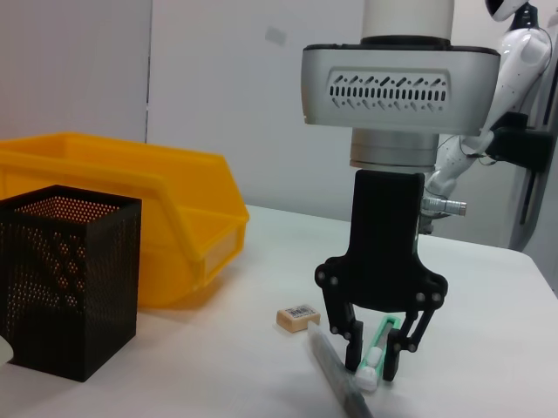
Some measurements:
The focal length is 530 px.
Looking at the eraser, how wide is it, in m?

0.021 metres

Please, the length of the eraser, in m?

0.039 metres

How far is the small white glue stick located at x=369, y=375 located from the eraser located at x=298, y=316, in m?

0.093 metres

Which one's further back, the small white glue stick or the eraser?

the eraser

